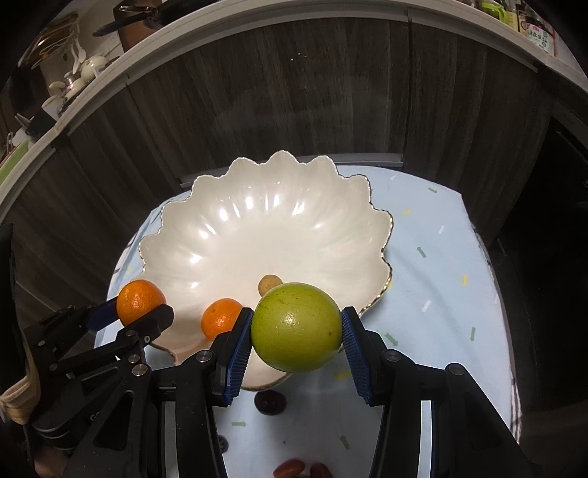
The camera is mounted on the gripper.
**Question:** If you measured from the camera, how much farther would the point at (x=334, y=99) be than the point at (x=310, y=323) in m? Leave out the unit.
**Answer:** 0.265

**Question:** If you measured from the camera, how much farther would the point at (x=306, y=125) be than the point at (x=187, y=346) in m? Leave out the unit.
**Answer:** 0.226

**Question:** If you measured from the camera, how much farther would the point at (x=464, y=251) be than the point at (x=223, y=413) in m? Leave out the unit.
**Answer:** 0.048

**Question:** How far does the camera sit from the point at (x=299, y=107) in m? Leave out the unit.
**Answer:** 0.381

